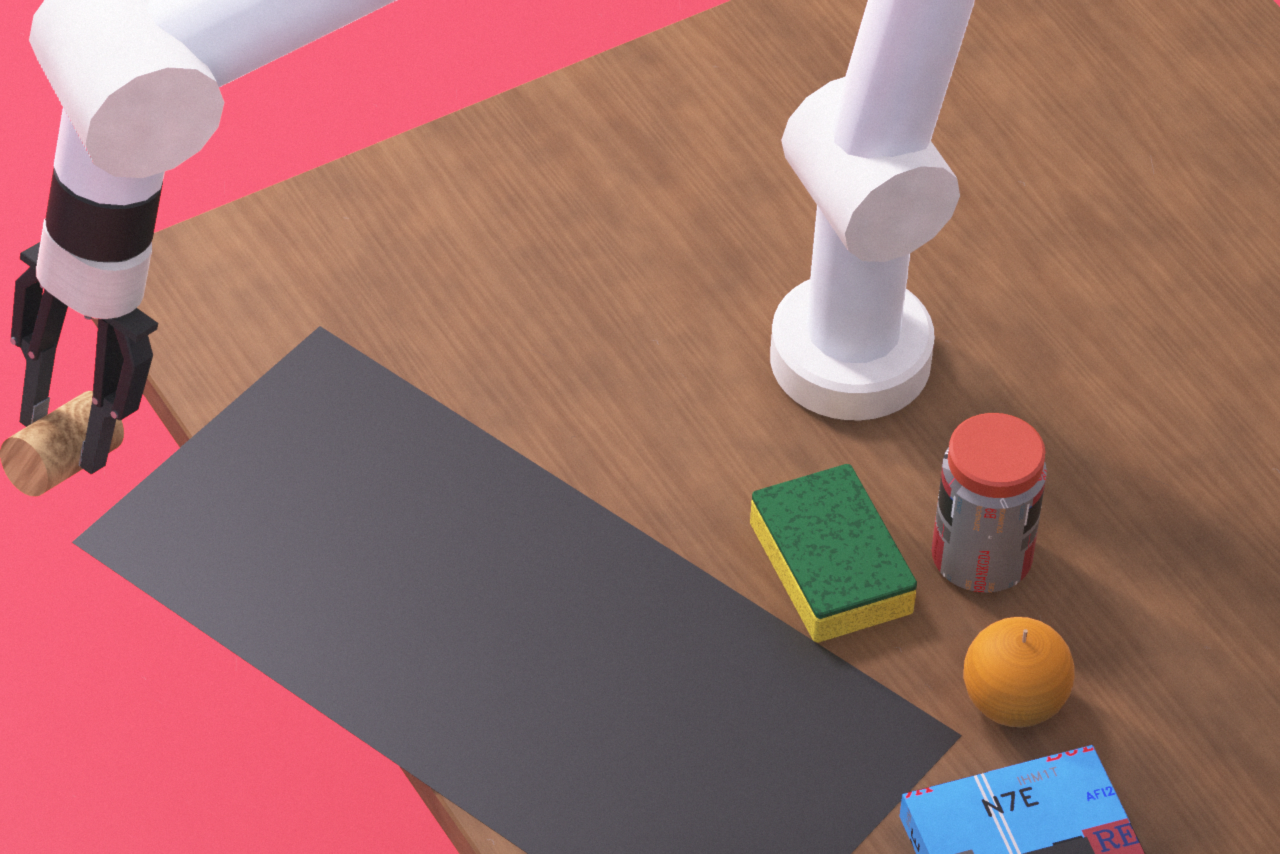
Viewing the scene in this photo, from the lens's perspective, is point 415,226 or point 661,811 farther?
point 415,226

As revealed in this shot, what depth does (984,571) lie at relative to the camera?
2758mm

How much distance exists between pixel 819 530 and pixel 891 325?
0.156 meters

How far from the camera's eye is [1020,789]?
8.705 feet

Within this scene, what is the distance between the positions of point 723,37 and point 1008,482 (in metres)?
0.527

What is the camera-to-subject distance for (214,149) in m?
3.947

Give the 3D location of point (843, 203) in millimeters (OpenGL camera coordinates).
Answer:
(125, 137, -2718)

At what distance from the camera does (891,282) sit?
280.4 cm

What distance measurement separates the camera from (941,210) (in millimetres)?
2750

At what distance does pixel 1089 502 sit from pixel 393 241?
19.72 inches

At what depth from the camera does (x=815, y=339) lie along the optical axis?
285.9 centimetres

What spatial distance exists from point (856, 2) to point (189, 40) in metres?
0.827

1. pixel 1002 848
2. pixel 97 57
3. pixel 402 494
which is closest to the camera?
pixel 97 57

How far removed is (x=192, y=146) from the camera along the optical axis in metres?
2.429

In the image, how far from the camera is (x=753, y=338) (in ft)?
9.556

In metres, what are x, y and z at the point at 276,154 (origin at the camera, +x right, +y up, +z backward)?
(-0.324, 0.243, -3.946)

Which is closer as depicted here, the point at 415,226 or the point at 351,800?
the point at 415,226
